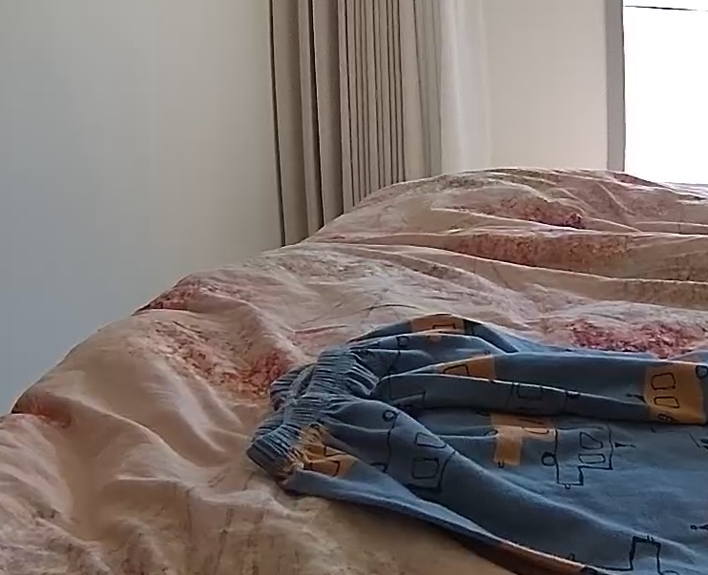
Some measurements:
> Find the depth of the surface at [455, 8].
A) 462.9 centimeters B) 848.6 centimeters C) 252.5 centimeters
C
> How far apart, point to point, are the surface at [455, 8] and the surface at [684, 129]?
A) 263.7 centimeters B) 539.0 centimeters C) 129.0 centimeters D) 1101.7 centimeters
C
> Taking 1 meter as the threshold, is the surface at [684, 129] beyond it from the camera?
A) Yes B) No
A
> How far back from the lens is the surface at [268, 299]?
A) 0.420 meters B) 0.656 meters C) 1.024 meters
B
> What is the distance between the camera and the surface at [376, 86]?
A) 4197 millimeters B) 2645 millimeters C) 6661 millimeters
B
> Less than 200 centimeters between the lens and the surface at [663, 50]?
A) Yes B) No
B
